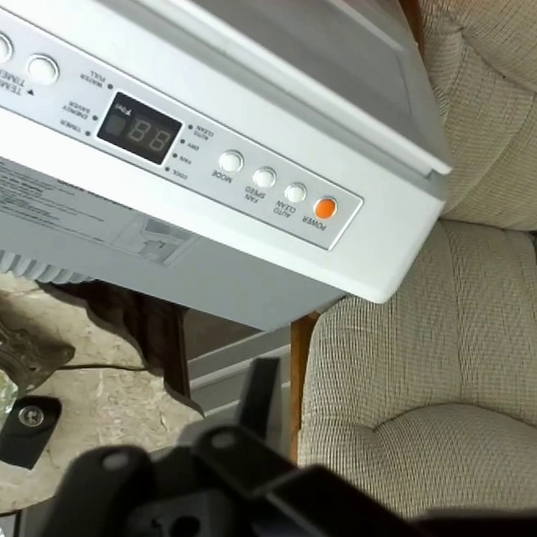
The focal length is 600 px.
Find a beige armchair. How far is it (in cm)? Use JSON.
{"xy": [446, 415], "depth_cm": 86.1}
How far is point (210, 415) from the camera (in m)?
1.705
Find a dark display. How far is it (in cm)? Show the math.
Position in the image: (140, 129)
Opposite edges: (128, 151), (149, 108)
Apparent span = √((149 - 128)² + (151 - 108)²) = 48 px
Real span ≈ 2.8 cm
Distance from the camera = focal length × real span / apparent span = 600 × 2.8 / 48 = 35.0 cm
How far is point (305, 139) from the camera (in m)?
0.388
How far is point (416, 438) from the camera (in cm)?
81.6
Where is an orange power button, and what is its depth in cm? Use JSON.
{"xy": [325, 206], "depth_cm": 42.2}
